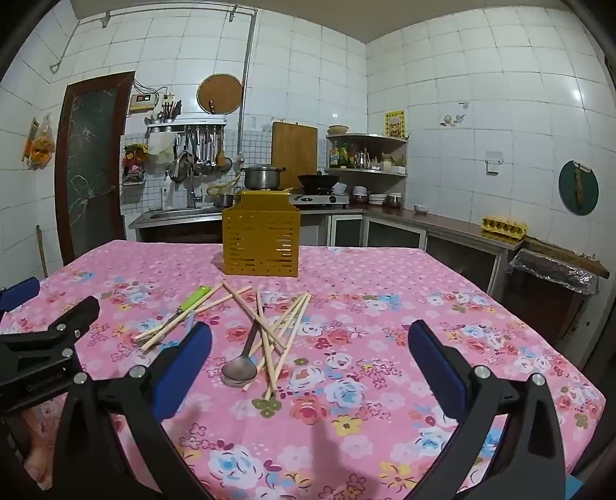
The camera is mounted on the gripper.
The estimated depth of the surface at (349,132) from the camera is 2.1m.
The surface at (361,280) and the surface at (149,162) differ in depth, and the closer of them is the surface at (361,280).
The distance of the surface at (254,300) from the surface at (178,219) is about 0.9m.
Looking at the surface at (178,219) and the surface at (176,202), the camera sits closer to the surface at (178,219).
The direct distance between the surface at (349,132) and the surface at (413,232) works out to 1.3m.
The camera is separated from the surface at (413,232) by 1.3m.
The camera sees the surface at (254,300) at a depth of 0.4m.
